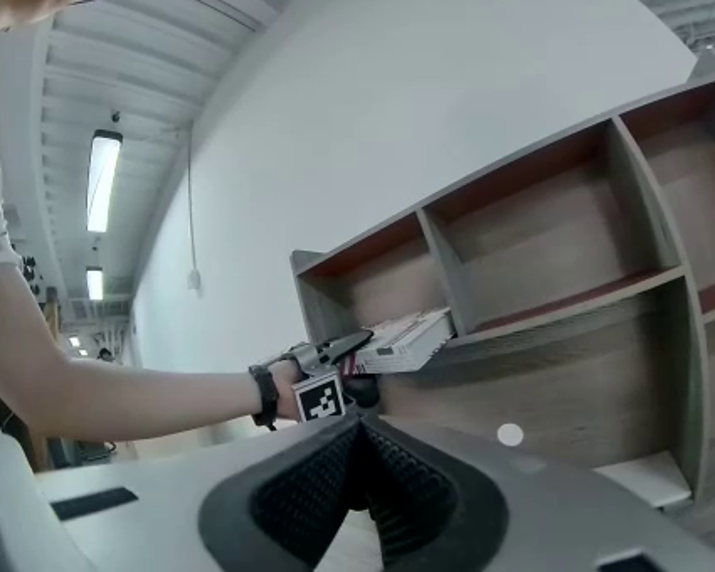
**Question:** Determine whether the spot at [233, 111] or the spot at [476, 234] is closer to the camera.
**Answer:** The spot at [476, 234], it seems.

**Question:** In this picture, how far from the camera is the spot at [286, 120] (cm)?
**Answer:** I'd say 81.9 centimetres.

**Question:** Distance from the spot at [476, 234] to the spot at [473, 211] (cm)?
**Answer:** About 4.4 centimetres, straight-line.

